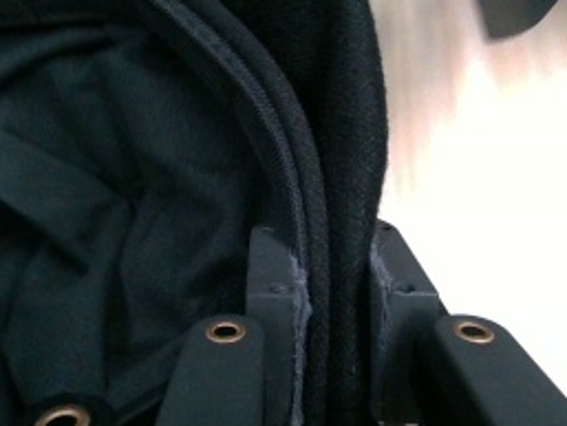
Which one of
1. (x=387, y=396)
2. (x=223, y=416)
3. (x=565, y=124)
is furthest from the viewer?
(x=565, y=124)

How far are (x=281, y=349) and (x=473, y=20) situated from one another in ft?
0.69

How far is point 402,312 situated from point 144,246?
0.10 meters

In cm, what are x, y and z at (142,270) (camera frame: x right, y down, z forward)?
(-4.6, 1.9, 15.4)

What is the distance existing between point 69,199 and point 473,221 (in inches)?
5.78

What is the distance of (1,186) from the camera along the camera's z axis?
14.7 cm

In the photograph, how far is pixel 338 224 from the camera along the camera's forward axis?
81 mm

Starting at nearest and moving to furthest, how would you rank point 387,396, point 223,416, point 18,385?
point 223,416 < point 387,396 < point 18,385

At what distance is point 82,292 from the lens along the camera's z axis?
0.496ft

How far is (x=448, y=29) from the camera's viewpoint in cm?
22.5

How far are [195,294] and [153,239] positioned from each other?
0.03 meters

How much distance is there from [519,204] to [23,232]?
0.605 feet

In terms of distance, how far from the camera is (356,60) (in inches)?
3.15

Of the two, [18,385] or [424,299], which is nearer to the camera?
[424,299]

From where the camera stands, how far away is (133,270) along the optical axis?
156 millimetres

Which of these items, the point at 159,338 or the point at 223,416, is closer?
the point at 223,416

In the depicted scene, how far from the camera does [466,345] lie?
67mm

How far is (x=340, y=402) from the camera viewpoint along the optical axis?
7.8 centimetres

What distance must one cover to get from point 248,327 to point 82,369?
8.8 centimetres

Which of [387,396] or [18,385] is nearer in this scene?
[387,396]

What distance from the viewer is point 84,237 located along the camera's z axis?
15.9 cm

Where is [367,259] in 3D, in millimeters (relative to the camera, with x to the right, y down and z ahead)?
(14, 8, 82)

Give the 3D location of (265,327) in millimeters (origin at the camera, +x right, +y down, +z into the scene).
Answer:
(-3, 18, 74)
